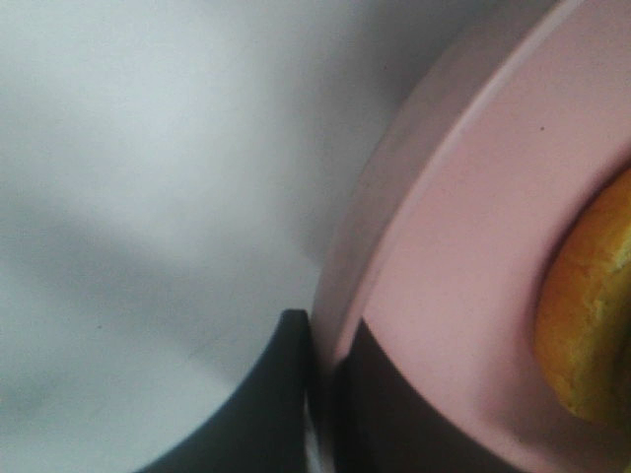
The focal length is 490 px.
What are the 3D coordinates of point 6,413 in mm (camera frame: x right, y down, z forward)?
(-112, 71, 179)

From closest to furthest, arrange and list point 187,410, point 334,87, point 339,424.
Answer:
point 339,424, point 334,87, point 187,410

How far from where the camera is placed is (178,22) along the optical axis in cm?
15.5

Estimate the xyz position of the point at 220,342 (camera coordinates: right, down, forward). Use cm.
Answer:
(-4.1, 5.4, 21.4)

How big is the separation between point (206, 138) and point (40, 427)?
127 millimetres

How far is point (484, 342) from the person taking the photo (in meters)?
0.143

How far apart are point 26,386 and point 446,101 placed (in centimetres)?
17.8

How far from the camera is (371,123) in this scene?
20.6cm

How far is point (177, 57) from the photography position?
0.159m

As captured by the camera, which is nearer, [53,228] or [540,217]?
[540,217]

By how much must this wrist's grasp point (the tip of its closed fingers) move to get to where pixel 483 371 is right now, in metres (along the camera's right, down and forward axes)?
(0.049, 0.014, 0.026)

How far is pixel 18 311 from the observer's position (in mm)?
166

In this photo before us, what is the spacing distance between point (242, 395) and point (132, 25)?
0.119 metres

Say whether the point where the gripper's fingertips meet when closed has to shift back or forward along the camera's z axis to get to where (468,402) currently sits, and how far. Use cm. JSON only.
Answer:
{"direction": "forward", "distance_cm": 2.6}

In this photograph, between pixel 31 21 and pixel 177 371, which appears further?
pixel 177 371

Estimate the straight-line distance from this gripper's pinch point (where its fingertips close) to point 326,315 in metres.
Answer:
0.027

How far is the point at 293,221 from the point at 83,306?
0.278 ft

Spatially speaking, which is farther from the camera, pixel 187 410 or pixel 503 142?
pixel 187 410

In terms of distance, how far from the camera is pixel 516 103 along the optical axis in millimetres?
110

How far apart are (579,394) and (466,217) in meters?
0.064

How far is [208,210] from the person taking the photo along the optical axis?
18.5 centimetres

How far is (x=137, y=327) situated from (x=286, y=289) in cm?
6.4

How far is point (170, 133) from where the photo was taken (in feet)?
0.548

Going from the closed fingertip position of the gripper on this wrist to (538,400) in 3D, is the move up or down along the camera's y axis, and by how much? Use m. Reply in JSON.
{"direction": "down", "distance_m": 0.026}

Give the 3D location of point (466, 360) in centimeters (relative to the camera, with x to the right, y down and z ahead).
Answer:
(4.3, 4.1, 14.2)

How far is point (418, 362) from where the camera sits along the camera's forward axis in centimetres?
13.4

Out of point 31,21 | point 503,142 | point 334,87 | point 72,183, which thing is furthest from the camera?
point 334,87
